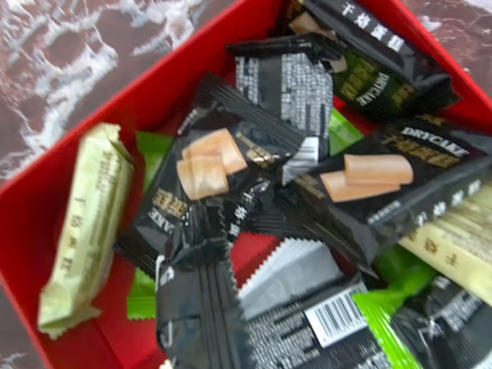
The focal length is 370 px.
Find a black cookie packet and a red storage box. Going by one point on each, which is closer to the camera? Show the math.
Black cookie packet: pixel (455, 158), depth ≈ 13.3 cm
Red storage box: pixel (103, 355), depth ≈ 17.4 cm
Comparison: 13.3 < 17.4
Answer: black cookie packet
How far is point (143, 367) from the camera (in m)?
0.183
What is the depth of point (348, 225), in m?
0.126
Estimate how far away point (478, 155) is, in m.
0.131
